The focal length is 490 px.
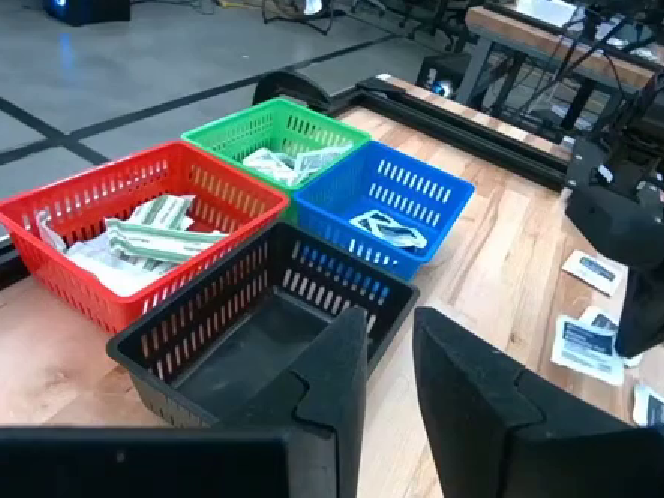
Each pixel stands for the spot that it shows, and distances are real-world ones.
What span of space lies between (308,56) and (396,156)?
3.323m

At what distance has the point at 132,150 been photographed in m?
2.037

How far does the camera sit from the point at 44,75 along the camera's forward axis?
2392 millimetres

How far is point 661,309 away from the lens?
0.313 metres

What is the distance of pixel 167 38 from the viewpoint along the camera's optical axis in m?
3.180

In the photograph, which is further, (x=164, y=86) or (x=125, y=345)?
(x=164, y=86)

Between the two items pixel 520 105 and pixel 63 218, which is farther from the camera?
pixel 520 105

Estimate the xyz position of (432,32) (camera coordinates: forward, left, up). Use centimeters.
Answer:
(447.9, -94.0, 202.2)

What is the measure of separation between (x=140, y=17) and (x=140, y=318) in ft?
12.384

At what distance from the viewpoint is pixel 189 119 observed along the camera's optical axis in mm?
2368

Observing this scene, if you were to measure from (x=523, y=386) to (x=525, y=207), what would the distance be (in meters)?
0.536

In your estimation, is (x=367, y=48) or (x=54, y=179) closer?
(x=54, y=179)

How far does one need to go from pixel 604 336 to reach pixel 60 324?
1.342ft

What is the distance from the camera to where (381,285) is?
321mm

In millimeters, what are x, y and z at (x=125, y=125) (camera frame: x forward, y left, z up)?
(2186, 921, 552)

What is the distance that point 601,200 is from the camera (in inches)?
11.46

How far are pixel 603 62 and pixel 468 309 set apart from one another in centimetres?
162.3

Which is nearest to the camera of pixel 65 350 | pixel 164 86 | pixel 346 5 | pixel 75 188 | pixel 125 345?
pixel 125 345

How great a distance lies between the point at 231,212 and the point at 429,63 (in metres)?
2.302

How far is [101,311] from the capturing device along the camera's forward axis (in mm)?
276

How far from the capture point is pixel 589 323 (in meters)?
0.412

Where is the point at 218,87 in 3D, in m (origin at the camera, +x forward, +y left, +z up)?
(2.739, 0.637, 0.905)

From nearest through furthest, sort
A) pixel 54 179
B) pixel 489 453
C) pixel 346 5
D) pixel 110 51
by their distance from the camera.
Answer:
pixel 489 453 < pixel 54 179 < pixel 110 51 < pixel 346 5
